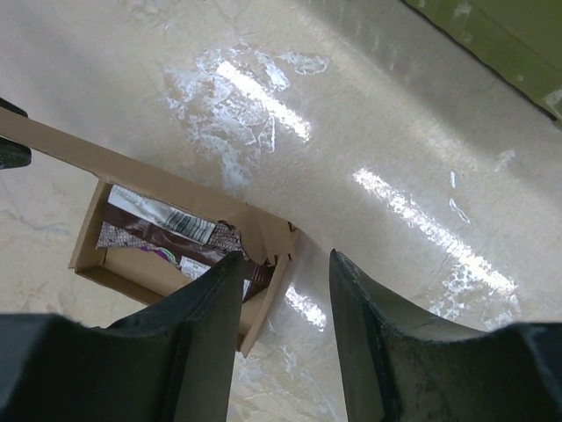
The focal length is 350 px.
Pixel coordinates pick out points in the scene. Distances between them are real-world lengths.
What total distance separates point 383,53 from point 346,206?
3.82 inches

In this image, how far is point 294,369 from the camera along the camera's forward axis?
0.224m

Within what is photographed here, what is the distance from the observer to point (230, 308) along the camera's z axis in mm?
113

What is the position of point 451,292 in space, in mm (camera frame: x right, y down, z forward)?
(97, 45, 204)

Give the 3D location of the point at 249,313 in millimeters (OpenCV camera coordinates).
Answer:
(-25, 64, 229)

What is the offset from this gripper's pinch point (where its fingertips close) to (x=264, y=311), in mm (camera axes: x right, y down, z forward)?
(-13, 42, 69)

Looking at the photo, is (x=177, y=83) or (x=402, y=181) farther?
(x=177, y=83)

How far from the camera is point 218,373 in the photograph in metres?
0.095

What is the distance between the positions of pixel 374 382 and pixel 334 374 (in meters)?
0.164

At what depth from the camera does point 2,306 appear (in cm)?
27.5

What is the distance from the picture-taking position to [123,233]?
0.227 metres

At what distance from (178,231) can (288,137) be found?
0.092 meters

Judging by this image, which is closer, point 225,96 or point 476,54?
point 476,54

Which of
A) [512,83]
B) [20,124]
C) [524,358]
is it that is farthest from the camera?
[512,83]

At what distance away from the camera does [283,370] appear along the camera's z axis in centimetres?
22.6

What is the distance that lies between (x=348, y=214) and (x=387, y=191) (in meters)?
0.028

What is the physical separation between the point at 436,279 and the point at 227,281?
146 mm

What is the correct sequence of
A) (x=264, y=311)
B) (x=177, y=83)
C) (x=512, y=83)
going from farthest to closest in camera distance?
(x=177, y=83)
(x=264, y=311)
(x=512, y=83)

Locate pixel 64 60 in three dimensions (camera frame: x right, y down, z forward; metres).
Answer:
(-0.172, -0.120, 0.262)

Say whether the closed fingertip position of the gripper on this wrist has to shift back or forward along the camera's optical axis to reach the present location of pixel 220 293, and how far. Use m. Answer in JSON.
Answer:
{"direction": "back", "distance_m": 0.051}

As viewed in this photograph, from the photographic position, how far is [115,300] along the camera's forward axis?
0.253 m

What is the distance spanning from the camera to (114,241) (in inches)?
9.10

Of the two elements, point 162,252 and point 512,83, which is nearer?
point 512,83

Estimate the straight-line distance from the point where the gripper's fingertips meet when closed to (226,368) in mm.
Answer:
54

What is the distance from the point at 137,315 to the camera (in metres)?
0.080

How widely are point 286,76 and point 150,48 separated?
10.5cm

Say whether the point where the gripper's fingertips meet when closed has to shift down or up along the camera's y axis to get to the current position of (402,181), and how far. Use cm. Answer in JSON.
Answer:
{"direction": "up", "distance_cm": 3.9}
